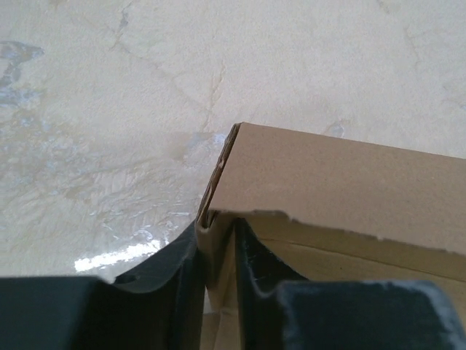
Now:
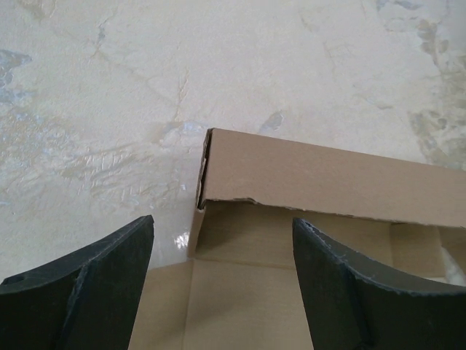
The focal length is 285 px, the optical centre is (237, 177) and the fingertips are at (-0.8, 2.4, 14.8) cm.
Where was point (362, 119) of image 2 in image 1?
[455, 134]
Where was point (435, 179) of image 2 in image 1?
out of view
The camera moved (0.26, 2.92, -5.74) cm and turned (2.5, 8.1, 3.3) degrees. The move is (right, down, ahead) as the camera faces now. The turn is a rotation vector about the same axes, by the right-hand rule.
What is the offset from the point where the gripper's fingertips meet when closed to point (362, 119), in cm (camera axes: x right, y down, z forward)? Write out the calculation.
Match in image 1: (455, 134)
Lens distortion: small
Corrected for the turn = (455, 134) rotated by (-2.5, -8.1, -3.3) degrees = (394, 140)
Disparity in x = 394 - 362 = 32 px
Pixels from centre = 394 - 237 = 157 px
Depth = (focal length × move right - pixels from centre × move ahead) / disparity = (285 × 0.26 - 157 × (-5.74)) / 32 = (74.1 - (-901.18)) / 32 = 975.28 / 32 = 30.5 cm
Right of the camera ≈ 13.5 cm
Down from the camera ≈ -6.3 cm
Offset = (right, down, depth) - fingertips = (13.5, -6.3, 30.5) - (-0.8, 2.4, 14.8) = (14.3, -8.7, 15.7) cm
Between the fingers? no
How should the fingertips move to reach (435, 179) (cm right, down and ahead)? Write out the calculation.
Match in image 1: out of view, so can't triangulate
Depth by eye ≈ 17.1 cm
Right of the camera ≈ 12.1 cm
Down from the camera ≈ 0.1 cm
Offset = (right, down, depth) - fingertips = (12.1, 0.1, 17.1) - (-0.8, 2.4, 14.8) = (12.9, -2.3, 2.3) cm
Between the fingers? no
